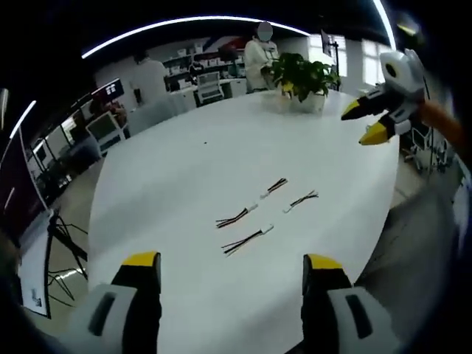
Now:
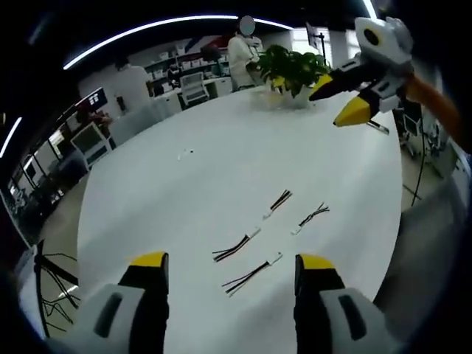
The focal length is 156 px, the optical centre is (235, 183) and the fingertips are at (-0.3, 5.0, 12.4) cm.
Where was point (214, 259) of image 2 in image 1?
[217, 226]
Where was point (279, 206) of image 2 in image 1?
[276, 190]
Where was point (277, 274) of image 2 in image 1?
[268, 242]
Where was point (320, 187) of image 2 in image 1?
[313, 178]
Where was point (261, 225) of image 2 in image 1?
[258, 202]
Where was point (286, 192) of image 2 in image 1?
[283, 179]
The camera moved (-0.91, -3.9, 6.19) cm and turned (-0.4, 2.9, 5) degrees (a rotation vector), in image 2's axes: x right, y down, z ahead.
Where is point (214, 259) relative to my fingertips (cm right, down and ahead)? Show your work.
Same point in image 1: (217, 226)
Lens distortion: too large to triangulate
Depth by eye: about 22.9 cm
Right of the camera: about -3.3 cm
Down from the camera: about 12.5 cm
Offset = (right, down, depth) - fingertips = (-3.3, 12.5, 22.9) - (-0.3, 5.0, 12.4) = (-3.0, 7.5, 10.5) cm
Between the fingers? no
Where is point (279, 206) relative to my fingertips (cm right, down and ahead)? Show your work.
Same point in image 1: (276, 190)
Lens distortion: too large to triangulate
Depth by eye: about 28.4 cm
Right of the camera: about 8.5 cm
Down from the camera: about 4.5 cm
Offset = (right, down, depth) - fingertips = (8.5, 4.5, 28.4) - (-0.3, 5.0, 12.4) = (8.8, -0.5, 16.0) cm
Between the fingers? no
